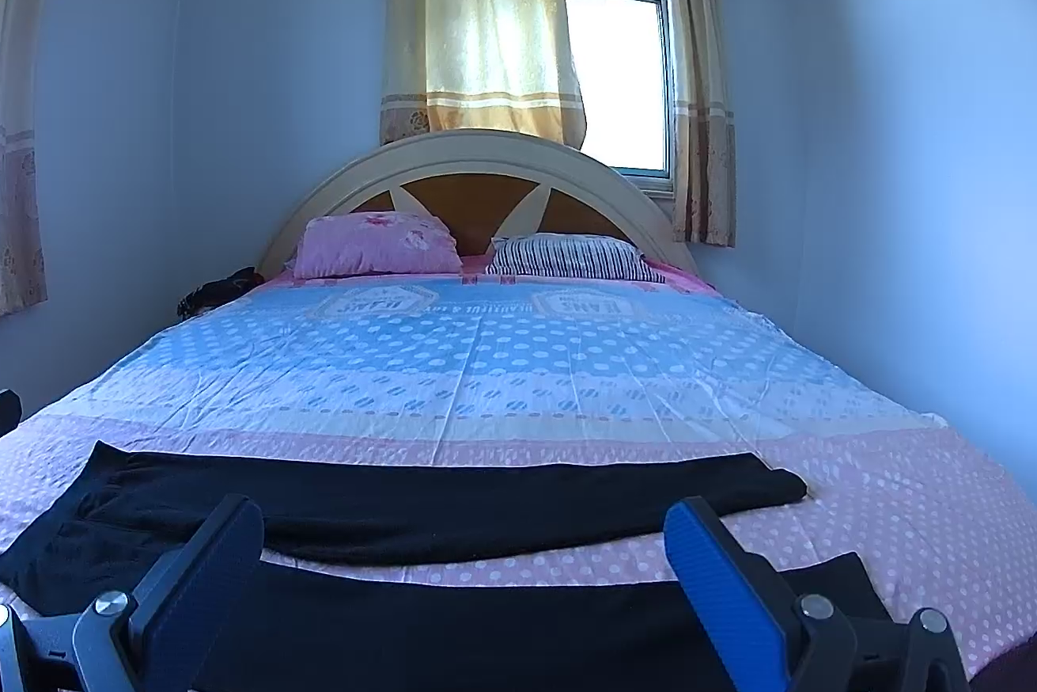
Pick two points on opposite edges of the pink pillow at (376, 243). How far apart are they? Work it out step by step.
True span ≈ 56.1 cm
Endpoints: (298, 246), (454, 241)
Span in the image = √((454 - 298)² + (246 - 241)²) = 156 px
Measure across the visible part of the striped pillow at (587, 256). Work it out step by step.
True span ≈ 54.7 cm
Endpoints: (494, 252), (643, 259)
Span in the image = √((643 - 494)² + (259 - 252)²) = 149 px
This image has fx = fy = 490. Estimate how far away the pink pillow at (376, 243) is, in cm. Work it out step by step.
Distance = focal length · true span / span in the image = 490 · 56.1 / 156 = 176.2 cm
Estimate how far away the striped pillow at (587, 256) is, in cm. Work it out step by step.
Distance = focal length · true span / span in the image = 490 · 54.7 / 149 = 179.9 cm
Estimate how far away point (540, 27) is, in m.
1.692
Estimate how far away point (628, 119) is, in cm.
191.7
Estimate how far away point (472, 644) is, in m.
0.300
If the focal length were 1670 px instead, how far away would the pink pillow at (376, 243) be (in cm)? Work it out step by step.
Distance = focal length · true span / span in the image = 1670 · 56.1 / 156 = 600.6 cm
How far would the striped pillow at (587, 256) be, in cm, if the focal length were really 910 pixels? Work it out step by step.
Distance = focal length · true span / span in the image = 910 · 54.7 / 149 = 334.1 cm
